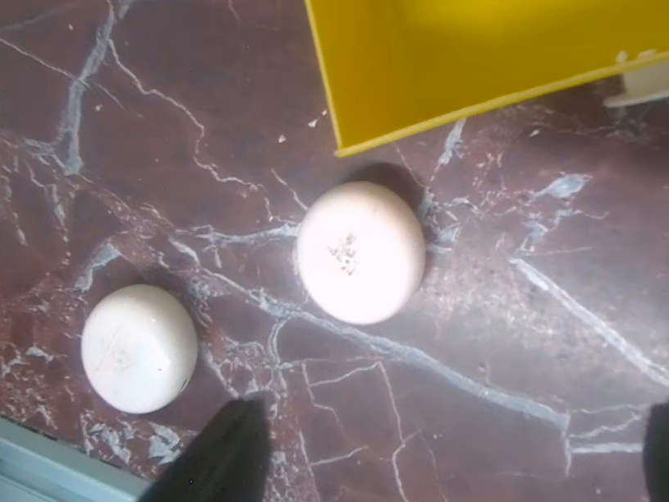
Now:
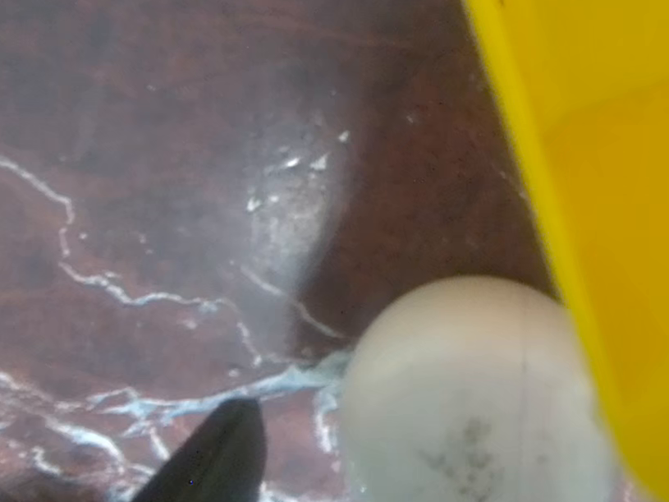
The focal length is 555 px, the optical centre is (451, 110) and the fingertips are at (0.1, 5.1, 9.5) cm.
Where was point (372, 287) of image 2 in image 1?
[323, 184]
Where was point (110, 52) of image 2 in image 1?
[235, 63]
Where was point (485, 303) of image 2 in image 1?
[362, 188]
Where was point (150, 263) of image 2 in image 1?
[232, 162]
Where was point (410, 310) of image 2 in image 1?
[334, 193]
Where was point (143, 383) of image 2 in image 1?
[217, 223]
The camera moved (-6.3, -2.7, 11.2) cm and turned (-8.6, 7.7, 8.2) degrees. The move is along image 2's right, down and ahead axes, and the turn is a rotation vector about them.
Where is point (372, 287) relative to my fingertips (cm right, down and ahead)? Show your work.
Match in image 1: (323, 184)
Lens distortion: small
With the camera's turn undone = (323, 184) rotated by (8.6, -7.7, -8.2) degrees = (250, 125)
Shift in y = 125 - 287 = -162 px
Pixels from centre = 125 - 110 = 15 px
Depth = (focal length * move down - pixels from centre * move ahead) / shift = (555 * (-2.7) - 15 * 11.2) / (-162) = (-1498.5 - 168) / (-162) = -1666.5 / (-162) = 10.3 cm
Right of the camera ≈ -1.5 cm
Down from the camera ≈ 3.1 cm
Offset = (right, down, depth) - fingertips = (-1.5, 3.1, 10.3) - (0.1, 5.1, 9.5) = (-1.6, -2.0, 0.8) cm
Would closing now pinch that exact spot? no
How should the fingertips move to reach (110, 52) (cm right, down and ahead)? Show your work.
Match in image 1: (235, 63)
Lens distortion: small
With the camera's turn undone = (235, 63) rotated by (8.6, -7.7, -8.2) degrees = (127, 12)
Shift in y = 12 - 52 = -40 px
Pixels from centre = 12 - 110 = -98 px
Depth = (focal length * move down - pixels from centre * move ahead) / shift = (555 * (-2.7) - (-98) * 11.2) / (-40) = (-1498.5 - (-1097.6)) / (-40) = -400.9 / (-40) = 10.0 cm
Right of the camera = (x - centre x) * depth / focal length = (110 - 451) * 10.0 / 555 = -6.1 cm
Down from the camera = (y - centre y) * depth / focal length = (52 - 110) * 10.0 / 555 = -1.0 cm
Offset = (right, down, depth) - fingertips = (-6.1, -1.0, 10.0) - (0.1, 5.1, 9.5) = (-6.2, -6.1, 0.5) cm
Would closing now pinch that exact spot? no
